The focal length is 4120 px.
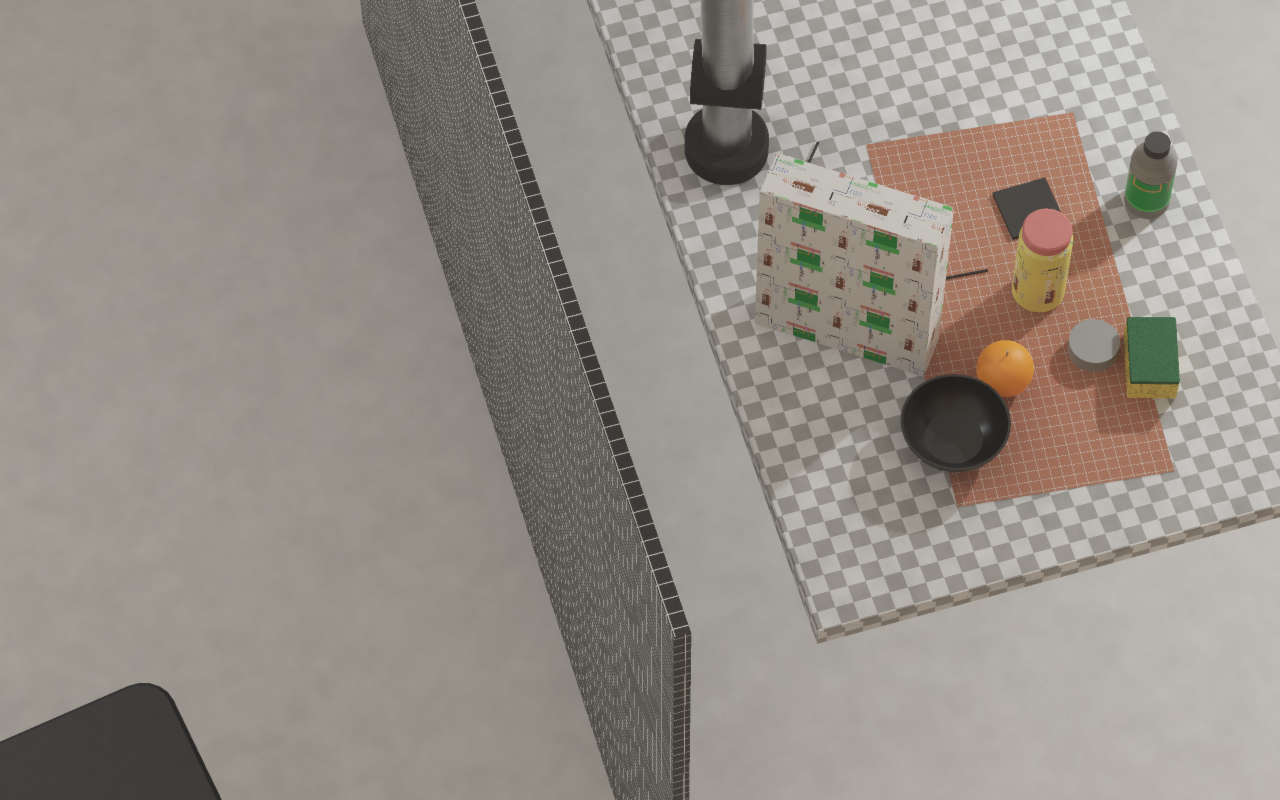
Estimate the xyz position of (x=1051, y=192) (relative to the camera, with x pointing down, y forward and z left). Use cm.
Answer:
(-24.3, 482.5, -48.2)

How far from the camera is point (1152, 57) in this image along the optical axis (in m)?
5.97

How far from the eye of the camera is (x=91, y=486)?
18.467ft

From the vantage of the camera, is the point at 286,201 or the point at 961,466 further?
the point at 286,201

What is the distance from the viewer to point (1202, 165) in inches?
231.43

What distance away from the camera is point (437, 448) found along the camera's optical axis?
5.66 m

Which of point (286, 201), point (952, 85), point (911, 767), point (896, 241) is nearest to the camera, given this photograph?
point (896, 241)

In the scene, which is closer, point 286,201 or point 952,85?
point 952,85

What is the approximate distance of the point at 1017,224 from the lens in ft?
15.76

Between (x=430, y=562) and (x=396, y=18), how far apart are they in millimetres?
735

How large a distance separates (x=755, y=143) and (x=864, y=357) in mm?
300

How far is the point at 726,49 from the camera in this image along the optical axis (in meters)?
4.57

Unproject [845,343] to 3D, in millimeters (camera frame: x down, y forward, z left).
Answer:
(-65, 4708, -235)

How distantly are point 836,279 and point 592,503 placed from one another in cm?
43.5

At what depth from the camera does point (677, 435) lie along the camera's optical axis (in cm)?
566.4

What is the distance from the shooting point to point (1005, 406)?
4.64 metres

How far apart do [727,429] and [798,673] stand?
15.11 inches
